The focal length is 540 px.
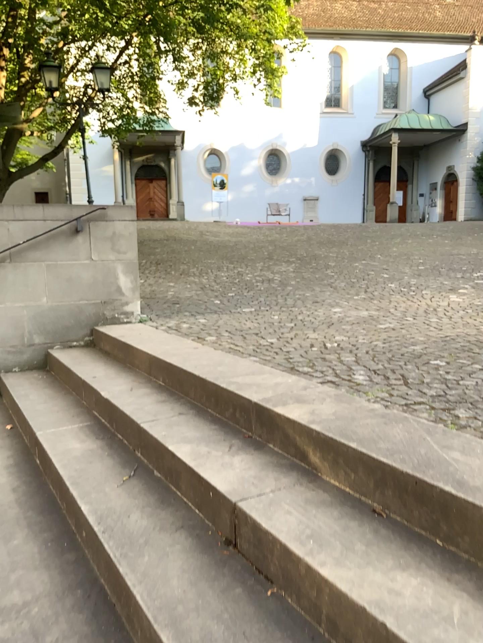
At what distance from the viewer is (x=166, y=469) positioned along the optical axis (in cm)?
204

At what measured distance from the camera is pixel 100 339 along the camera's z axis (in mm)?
3488

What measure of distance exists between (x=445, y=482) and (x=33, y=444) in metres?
2.21

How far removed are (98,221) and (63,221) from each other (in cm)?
26

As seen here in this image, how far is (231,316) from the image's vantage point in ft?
13.0

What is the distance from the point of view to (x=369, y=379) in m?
2.39

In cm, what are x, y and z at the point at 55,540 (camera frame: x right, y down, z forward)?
(-67, 82, 195)

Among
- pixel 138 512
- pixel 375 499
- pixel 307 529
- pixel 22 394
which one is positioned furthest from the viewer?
pixel 22 394

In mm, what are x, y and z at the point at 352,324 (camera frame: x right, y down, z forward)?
(767, 66, 3699)

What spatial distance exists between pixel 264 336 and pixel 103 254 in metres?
1.51

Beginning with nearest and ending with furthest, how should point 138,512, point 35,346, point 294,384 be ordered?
point 138,512, point 294,384, point 35,346

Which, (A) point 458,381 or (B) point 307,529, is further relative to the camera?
(A) point 458,381

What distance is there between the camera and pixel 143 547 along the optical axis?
160cm

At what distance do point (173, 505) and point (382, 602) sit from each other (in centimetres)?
88

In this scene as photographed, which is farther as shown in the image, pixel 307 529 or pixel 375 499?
pixel 375 499

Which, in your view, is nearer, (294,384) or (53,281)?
(294,384)

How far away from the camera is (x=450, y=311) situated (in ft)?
13.1

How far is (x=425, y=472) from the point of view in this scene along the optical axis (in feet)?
4.53

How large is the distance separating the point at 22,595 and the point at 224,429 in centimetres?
90

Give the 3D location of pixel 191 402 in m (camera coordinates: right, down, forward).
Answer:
(-0.23, 0.42, 2.57)

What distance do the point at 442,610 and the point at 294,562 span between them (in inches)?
15.4

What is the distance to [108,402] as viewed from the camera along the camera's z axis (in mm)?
2639

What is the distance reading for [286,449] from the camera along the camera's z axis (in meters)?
1.92
